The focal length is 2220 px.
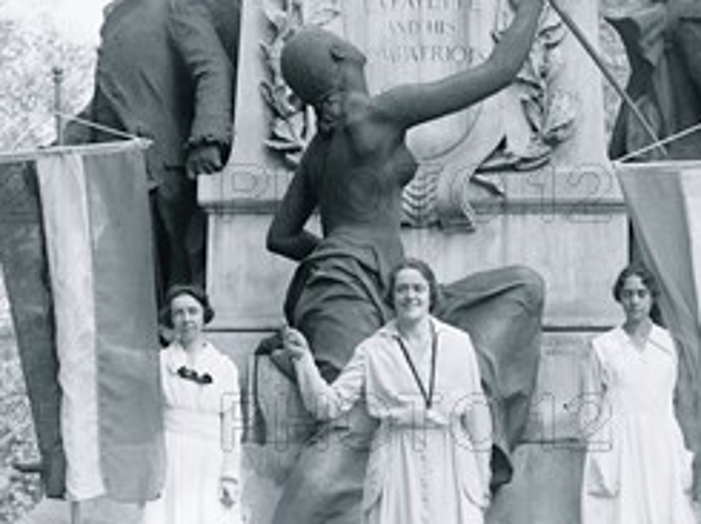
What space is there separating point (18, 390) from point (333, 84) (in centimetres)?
1640

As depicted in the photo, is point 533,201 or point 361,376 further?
point 533,201

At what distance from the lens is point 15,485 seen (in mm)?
27322

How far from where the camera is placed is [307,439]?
461 inches

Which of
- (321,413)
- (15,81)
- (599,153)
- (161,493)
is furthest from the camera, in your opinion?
(15,81)

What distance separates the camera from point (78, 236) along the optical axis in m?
10.8

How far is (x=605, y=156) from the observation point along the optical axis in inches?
495

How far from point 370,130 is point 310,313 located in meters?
1.00

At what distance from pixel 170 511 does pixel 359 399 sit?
5.90 feet

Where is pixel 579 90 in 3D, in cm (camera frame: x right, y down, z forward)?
(131, -99, 1269)

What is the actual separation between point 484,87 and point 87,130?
2.75 metres

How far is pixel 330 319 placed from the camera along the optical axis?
441 inches

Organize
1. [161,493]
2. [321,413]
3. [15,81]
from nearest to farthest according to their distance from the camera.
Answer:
[321,413] < [161,493] < [15,81]

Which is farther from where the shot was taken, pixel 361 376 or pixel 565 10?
pixel 565 10

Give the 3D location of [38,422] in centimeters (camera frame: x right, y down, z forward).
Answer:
(-151, 78, 1082)

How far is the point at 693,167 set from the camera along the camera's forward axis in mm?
10677

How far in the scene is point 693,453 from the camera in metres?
10.8

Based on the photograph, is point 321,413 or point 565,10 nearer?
point 321,413

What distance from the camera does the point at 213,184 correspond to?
12699 mm

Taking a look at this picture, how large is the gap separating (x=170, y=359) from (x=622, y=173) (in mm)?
2451

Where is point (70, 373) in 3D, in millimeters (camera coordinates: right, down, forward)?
(-1327, 531, 10610)

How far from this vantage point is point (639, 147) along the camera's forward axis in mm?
12511

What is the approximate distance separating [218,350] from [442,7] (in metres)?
2.45
